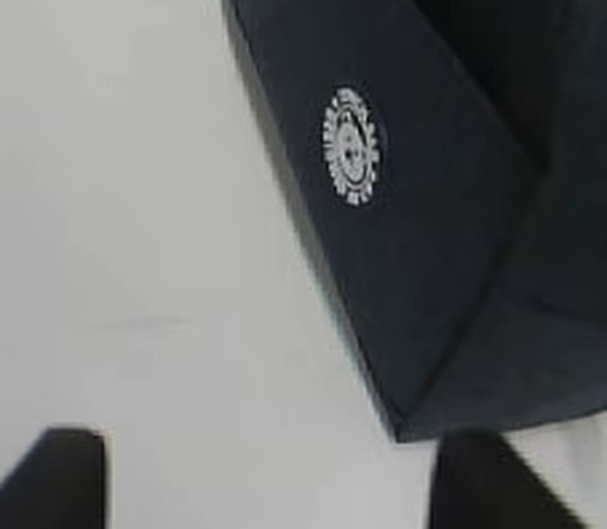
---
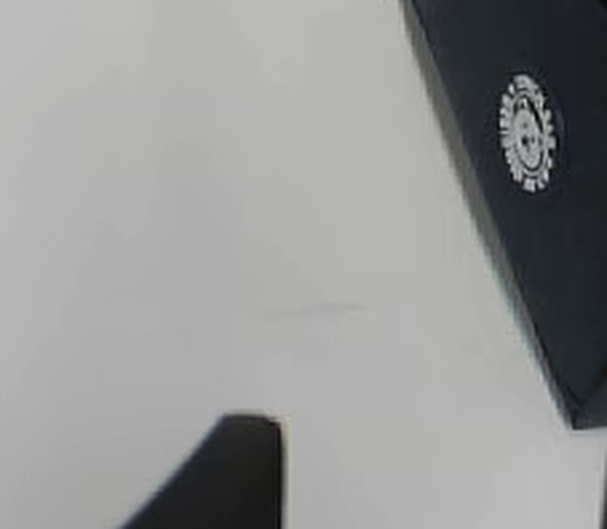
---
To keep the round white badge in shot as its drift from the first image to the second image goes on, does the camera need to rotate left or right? right
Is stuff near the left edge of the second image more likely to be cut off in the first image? yes
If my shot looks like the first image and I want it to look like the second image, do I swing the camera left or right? left
